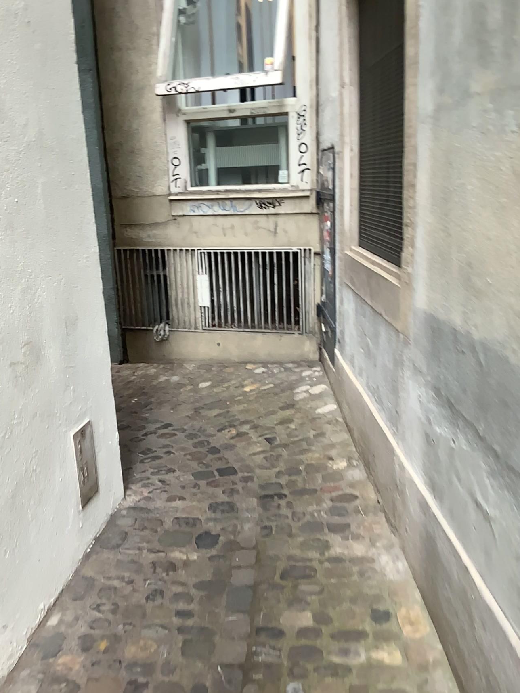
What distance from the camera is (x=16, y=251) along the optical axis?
6.28 ft

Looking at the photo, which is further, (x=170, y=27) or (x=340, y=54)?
(x=170, y=27)

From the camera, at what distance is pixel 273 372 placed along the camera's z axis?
14.3 feet

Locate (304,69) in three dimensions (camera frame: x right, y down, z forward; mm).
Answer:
(275, -1721, 3991)

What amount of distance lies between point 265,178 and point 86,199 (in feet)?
8.03

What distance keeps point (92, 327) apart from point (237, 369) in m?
2.06

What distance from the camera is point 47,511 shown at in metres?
2.12

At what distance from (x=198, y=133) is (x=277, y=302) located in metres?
1.37

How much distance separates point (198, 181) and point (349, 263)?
6.48ft

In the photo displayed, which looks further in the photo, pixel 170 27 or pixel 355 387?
pixel 170 27

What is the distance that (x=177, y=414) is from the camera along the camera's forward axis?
3803 millimetres

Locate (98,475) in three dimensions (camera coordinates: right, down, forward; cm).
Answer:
(-64, 51, 256)

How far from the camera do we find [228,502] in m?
2.77

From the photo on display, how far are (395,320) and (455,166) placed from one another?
811mm

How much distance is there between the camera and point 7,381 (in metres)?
1.87

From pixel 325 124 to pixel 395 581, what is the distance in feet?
9.08

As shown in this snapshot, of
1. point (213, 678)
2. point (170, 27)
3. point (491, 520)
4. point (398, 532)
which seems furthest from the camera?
point (170, 27)

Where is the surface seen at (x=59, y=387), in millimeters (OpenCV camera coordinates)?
(-694, 142, 2213)

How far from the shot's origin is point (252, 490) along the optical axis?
286cm

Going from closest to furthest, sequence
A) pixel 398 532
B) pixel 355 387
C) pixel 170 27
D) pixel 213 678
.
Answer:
pixel 213 678
pixel 398 532
pixel 355 387
pixel 170 27

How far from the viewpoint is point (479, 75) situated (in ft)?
4.67

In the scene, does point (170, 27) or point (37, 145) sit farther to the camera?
point (170, 27)

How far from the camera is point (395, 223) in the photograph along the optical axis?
257 centimetres
